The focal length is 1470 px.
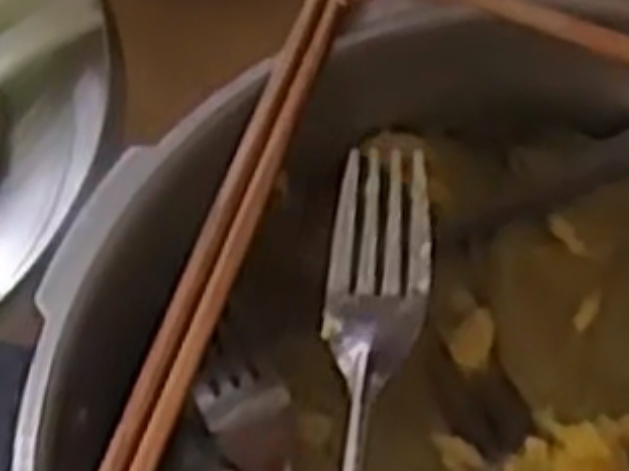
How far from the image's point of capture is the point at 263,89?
1.280 feet

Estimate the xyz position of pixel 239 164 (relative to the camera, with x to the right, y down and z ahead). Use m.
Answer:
(-0.019, -0.018, 0.379)

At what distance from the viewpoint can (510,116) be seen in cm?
46.9

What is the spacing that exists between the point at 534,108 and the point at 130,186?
0.493ft

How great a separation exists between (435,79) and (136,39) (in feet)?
0.455

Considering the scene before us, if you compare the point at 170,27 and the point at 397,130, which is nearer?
the point at 397,130

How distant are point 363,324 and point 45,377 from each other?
8.4 centimetres

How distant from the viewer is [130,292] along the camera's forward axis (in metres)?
0.379

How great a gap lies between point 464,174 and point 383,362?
0.136m

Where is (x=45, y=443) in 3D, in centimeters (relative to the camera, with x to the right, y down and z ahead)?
(-6.5, 5.1, 36.0)

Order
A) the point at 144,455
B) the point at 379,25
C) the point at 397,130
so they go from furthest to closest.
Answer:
the point at 397,130 → the point at 379,25 → the point at 144,455

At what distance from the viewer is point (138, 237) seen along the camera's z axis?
0.381 m

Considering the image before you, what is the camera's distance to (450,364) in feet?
1.412

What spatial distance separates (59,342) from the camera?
1.209 ft

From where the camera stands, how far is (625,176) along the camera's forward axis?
447mm

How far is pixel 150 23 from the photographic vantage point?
1.862 ft

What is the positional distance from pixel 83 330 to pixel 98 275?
14 millimetres

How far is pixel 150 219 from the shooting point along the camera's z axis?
382 mm

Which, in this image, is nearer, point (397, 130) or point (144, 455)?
point (144, 455)

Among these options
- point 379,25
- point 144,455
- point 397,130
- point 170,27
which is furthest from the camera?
point 170,27

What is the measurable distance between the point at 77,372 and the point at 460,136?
0.157 m

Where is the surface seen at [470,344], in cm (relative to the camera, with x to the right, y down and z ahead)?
(4.6, 3.2, 43.2)

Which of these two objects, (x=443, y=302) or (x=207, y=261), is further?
(x=443, y=302)
